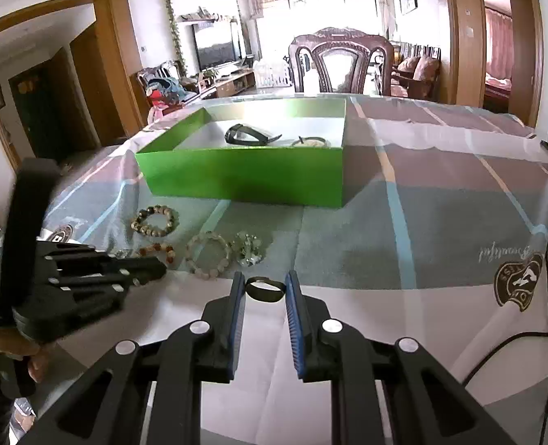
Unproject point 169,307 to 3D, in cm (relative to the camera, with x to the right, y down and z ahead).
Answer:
(-9.2, 7.6, 20.1)

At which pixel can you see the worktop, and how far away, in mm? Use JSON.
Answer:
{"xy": [454, 211], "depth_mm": 243}

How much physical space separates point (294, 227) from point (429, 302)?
15.3cm

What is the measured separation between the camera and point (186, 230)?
279mm

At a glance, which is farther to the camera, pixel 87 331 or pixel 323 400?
pixel 87 331

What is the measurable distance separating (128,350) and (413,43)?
4423mm

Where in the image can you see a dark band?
(248,135)

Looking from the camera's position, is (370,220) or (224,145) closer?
(370,220)

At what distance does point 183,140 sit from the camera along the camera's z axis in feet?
1.327

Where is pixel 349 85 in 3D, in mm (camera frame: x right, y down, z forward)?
(317, -563, 895)

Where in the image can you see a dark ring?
(264, 290)

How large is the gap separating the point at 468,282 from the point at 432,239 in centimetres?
6.1

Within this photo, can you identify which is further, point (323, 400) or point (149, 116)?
point (149, 116)

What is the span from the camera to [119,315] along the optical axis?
0.195 metres

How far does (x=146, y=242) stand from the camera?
10.64 inches

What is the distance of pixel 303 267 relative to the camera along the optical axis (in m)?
0.220

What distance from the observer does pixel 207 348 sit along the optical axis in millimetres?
70

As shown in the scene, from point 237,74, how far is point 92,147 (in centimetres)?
301.2

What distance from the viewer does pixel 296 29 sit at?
4379 millimetres

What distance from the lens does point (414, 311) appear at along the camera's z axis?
0.554ft
